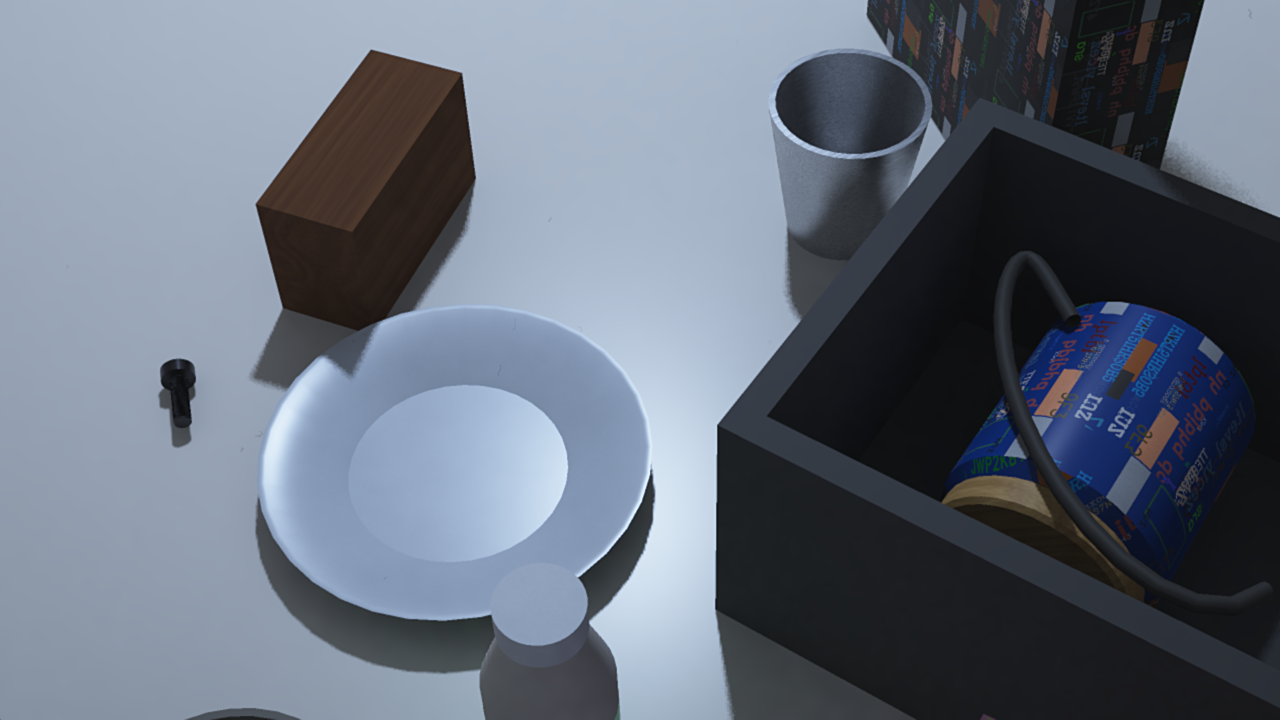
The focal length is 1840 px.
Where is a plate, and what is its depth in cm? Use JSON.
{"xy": [452, 458], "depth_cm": 78.2}
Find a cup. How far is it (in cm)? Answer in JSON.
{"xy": [845, 121], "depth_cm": 85.9}
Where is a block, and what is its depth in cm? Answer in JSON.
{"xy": [368, 190], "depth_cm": 79.7}
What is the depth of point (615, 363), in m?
0.80
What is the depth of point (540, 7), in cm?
97.8
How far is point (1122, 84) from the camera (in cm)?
77.8
